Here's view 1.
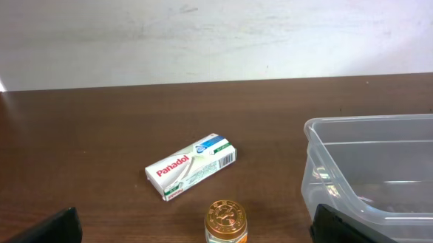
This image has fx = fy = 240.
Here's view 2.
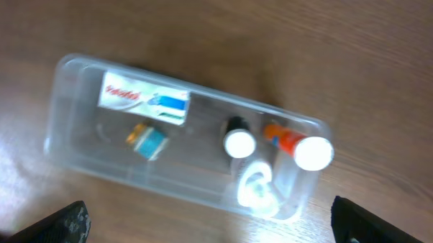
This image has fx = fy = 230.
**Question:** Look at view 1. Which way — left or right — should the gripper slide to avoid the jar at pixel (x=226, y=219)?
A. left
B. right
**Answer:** A. left

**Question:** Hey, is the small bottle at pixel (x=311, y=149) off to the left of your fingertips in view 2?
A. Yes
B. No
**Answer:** B. No

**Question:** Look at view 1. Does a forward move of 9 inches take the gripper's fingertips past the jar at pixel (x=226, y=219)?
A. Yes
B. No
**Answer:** A. Yes

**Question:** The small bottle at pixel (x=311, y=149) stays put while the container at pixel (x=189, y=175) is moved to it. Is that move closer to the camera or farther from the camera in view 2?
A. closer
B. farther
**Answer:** A. closer

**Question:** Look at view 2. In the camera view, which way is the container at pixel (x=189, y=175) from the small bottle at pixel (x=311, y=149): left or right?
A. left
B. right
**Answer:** A. left

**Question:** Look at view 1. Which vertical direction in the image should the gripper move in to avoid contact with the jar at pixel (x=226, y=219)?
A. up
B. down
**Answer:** A. up

